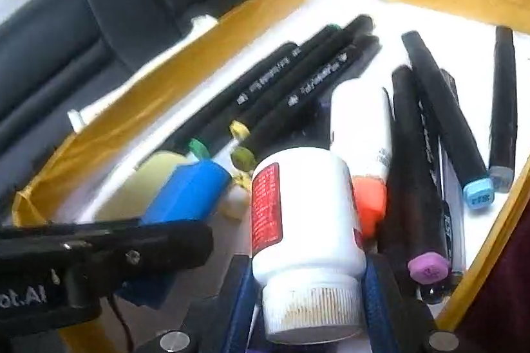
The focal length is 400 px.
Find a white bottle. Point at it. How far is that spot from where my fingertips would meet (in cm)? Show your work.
Where the fingertips would meet: at (306, 275), depth ≈ 12.9 cm
White bottle: at (306, 238), depth ≈ 10.7 cm
Forward = object depth − fingertip depth = 10.7 − 12.9 = -2.2 cm
Right of the fingertips ≈ 0.0 cm
Down from the fingertips ≈ -1.7 cm
Straight-line distance = √(forward² + right² + down²) = √((-2.2)² + 0.0² + (-1.7)²) = 2.8 cm
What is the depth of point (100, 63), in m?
0.946
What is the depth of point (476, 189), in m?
0.148
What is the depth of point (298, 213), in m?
0.113
